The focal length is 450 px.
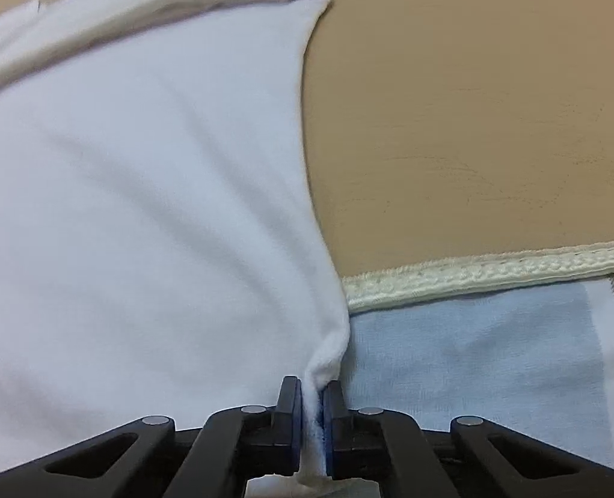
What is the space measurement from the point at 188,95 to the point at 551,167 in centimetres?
20.7

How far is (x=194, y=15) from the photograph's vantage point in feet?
1.040

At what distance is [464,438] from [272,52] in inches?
10.00

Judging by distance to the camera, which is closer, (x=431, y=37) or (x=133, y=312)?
(x=133, y=312)

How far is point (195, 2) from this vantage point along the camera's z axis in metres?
0.315

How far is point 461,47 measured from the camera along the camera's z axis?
10.10 inches

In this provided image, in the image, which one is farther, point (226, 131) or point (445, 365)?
point (226, 131)

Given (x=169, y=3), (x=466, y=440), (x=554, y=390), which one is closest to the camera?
(x=466, y=440)

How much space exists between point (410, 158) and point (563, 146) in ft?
0.277

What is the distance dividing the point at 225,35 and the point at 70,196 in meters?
0.154

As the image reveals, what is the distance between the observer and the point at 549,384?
0.479 ft

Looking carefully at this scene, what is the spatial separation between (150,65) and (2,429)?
0.248 metres

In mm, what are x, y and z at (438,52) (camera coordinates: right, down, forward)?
(81, -124, 256)

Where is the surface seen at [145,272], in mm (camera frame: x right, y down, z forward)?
(-74, 10, 198)

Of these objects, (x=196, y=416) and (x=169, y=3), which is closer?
(x=196, y=416)

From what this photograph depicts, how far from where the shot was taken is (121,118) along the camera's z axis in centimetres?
25.9

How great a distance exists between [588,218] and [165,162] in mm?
213

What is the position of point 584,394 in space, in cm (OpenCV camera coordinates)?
(10.5, 5.3, 14.1)

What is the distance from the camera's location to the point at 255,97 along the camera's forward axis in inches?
9.65

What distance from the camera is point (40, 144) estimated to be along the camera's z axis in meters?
0.267

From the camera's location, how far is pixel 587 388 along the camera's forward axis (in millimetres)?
142

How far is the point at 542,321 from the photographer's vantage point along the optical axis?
0.159 m

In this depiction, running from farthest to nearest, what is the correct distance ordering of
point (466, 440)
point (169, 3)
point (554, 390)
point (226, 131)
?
point (169, 3) > point (226, 131) > point (554, 390) > point (466, 440)
